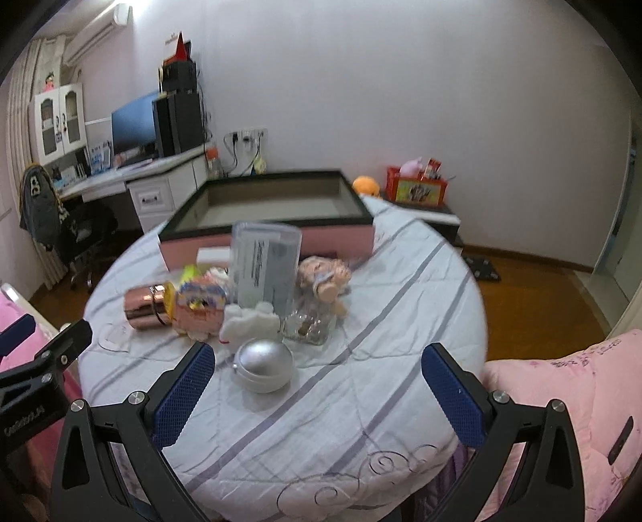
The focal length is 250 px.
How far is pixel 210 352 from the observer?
0.339ft

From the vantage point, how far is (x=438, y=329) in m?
0.221

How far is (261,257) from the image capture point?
0.650 feet

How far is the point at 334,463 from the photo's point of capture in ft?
0.430

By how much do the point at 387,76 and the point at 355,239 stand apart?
1.337 m

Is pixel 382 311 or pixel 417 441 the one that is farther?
pixel 382 311

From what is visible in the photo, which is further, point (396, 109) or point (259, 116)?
point (259, 116)

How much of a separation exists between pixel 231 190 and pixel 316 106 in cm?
108.5

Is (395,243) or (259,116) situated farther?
(259,116)

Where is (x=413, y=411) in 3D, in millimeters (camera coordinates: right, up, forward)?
(74, -104, 158)

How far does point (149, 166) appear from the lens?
0.971 meters

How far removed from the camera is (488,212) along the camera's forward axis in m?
1.422

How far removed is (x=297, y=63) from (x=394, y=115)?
2.091ft

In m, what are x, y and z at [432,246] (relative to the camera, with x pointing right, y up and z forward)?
(0.174, 0.043, 0.341)

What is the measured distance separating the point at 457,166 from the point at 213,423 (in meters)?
1.698

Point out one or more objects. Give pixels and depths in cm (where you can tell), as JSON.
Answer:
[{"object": "clear plastic case", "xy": [265, 269]}, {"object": "white plush", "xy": [249, 323], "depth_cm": 18.1}, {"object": "small doll", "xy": [325, 277], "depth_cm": 23.5}, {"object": "silver dome", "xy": [263, 363], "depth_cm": 16.3}, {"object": "shallow pink box", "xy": [277, 205], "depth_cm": 45.4}]

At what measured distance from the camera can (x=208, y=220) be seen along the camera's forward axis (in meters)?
0.414

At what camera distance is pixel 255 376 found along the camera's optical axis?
157 millimetres
